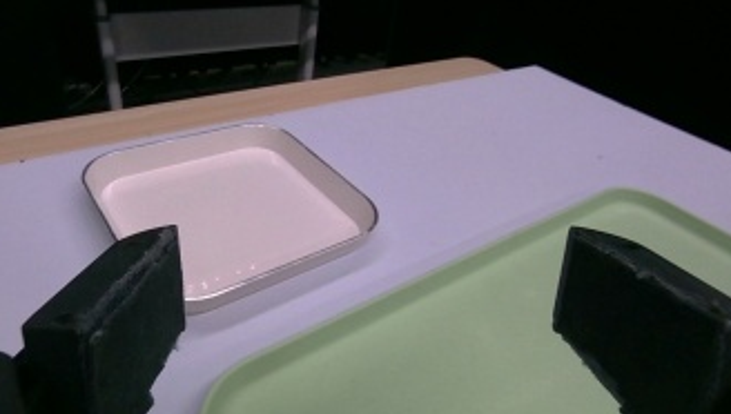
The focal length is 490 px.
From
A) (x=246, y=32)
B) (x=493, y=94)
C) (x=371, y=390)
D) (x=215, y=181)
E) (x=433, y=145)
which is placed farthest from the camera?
(x=246, y=32)

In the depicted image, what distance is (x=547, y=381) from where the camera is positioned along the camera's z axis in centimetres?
24.4

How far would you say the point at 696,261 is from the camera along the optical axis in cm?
35.3

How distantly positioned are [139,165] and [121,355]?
0.985 feet

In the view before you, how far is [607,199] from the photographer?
38.9 cm

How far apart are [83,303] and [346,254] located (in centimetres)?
24.1

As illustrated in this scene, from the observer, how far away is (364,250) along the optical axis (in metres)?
0.310

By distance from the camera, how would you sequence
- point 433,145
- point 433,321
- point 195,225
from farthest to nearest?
point 433,145, point 195,225, point 433,321

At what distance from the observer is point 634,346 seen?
7.9 centimetres

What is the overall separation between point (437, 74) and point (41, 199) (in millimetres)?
494

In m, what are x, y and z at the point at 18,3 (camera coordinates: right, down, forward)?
(-0.887, -0.524, 1.181)

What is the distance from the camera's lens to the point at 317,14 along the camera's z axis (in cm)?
189.1

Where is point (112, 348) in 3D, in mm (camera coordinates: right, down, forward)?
(-35, 19, 63)

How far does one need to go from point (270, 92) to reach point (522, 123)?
0.268 metres

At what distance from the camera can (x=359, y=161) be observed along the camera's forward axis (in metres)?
0.401

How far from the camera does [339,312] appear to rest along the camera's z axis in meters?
0.246

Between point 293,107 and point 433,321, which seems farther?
point 293,107

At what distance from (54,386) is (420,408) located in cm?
18.7

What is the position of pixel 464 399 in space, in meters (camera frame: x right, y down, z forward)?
(0.046, 0.091, 0.228)

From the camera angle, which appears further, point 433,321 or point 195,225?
point 195,225

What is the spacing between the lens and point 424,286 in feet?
0.900

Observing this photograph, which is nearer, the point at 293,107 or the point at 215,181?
the point at 215,181
